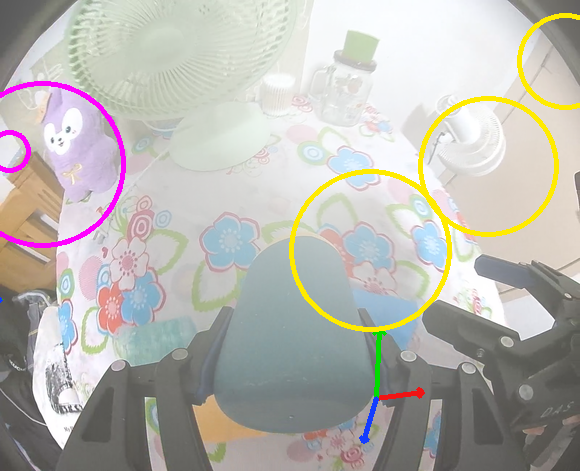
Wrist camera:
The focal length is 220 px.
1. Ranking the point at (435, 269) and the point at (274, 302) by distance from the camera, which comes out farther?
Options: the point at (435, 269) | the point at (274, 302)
the point at (435, 269)
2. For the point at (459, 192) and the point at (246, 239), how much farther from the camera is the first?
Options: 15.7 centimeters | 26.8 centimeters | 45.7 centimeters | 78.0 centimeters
78.0 centimeters
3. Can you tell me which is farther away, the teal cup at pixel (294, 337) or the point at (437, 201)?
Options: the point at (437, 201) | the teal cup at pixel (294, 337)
the point at (437, 201)
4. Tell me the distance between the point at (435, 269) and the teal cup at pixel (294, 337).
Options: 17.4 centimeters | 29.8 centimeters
29.8 centimeters
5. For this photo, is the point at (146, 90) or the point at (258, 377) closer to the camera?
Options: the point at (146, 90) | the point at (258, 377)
the point at (258, 377)
